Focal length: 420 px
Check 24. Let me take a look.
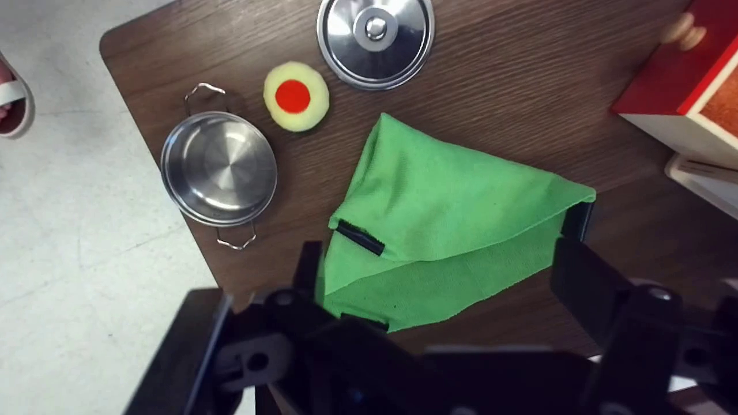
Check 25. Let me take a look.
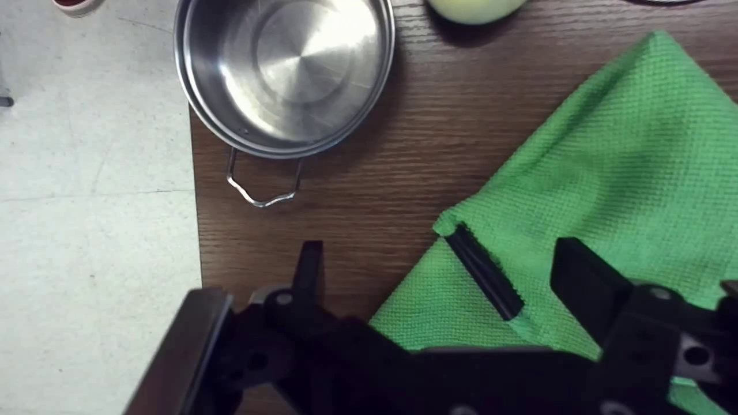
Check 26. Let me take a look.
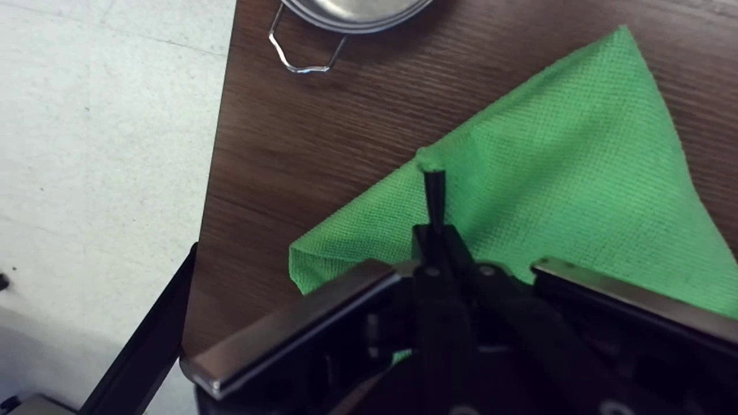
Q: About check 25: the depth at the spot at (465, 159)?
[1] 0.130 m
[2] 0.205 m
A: 2
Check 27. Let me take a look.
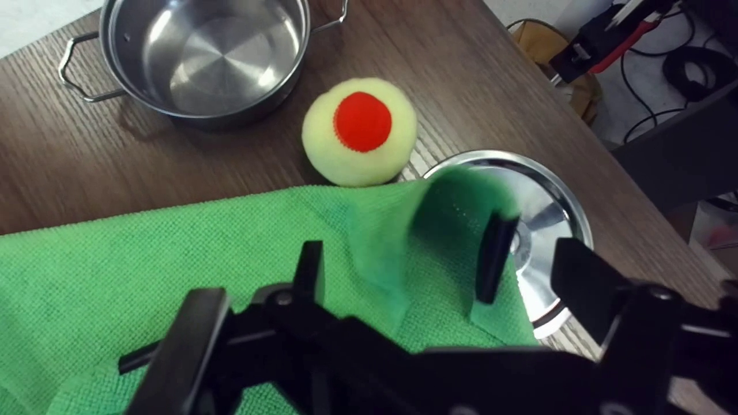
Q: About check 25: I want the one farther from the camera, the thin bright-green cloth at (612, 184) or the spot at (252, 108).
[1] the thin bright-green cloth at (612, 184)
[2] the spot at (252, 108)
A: 2
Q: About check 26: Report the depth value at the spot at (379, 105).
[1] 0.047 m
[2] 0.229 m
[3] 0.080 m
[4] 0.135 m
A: 2
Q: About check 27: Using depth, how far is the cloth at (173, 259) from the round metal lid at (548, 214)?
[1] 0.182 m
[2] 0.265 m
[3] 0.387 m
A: 1
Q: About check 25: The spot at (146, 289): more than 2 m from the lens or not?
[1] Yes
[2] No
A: 2
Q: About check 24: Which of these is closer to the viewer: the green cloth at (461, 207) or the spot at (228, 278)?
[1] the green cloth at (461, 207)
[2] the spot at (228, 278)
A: 1
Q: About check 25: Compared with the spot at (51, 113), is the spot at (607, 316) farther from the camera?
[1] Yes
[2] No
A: 2
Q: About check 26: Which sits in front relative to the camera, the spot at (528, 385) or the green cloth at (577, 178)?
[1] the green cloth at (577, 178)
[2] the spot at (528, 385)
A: 2
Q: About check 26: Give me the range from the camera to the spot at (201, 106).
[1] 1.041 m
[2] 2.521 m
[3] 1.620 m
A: 1
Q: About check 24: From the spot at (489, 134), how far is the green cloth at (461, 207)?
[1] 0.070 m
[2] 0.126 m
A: 1
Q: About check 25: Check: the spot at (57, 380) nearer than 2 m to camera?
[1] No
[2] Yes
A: 2
